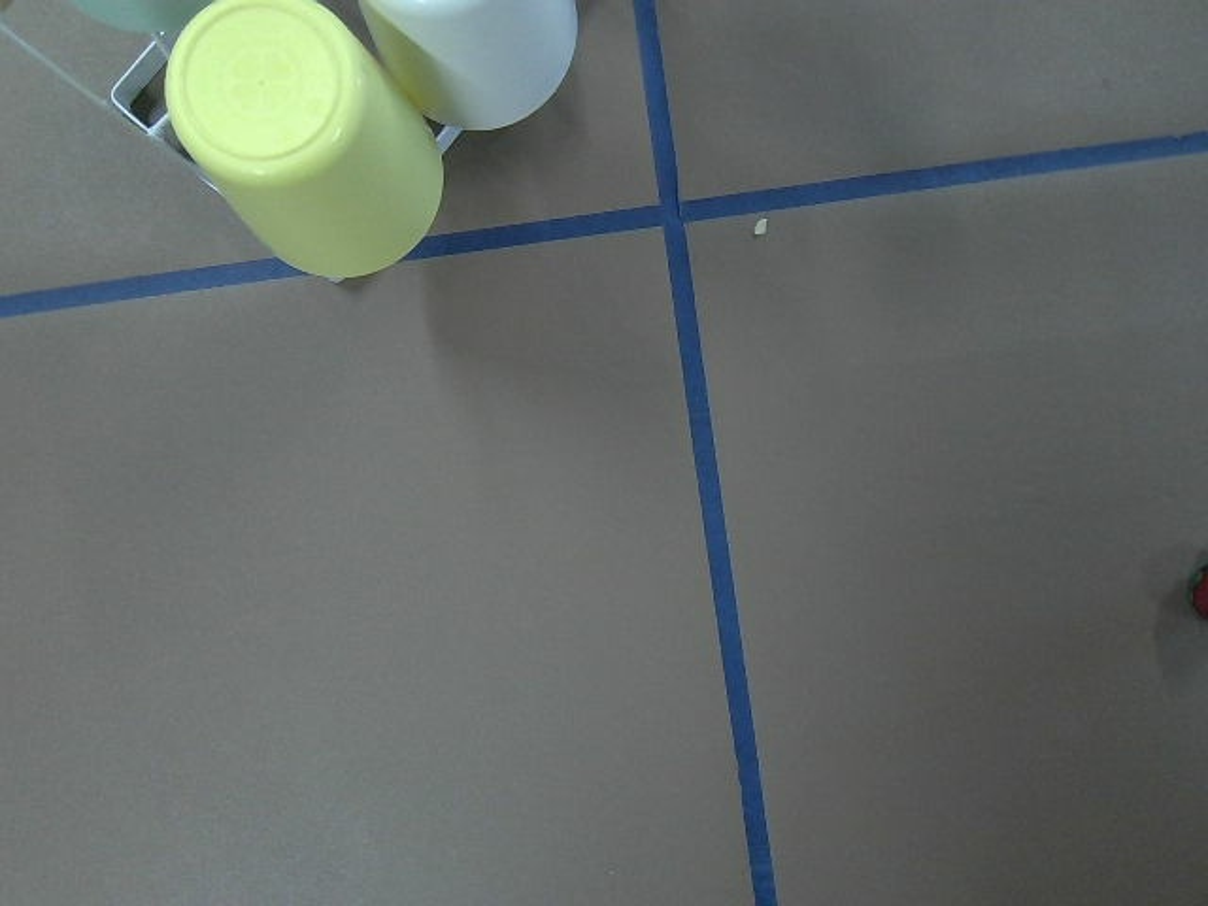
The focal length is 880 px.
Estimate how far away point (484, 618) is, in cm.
39.7
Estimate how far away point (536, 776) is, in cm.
39.6
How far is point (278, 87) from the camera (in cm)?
24.3
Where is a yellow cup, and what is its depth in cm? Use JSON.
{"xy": [291, 117], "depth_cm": 24.3}
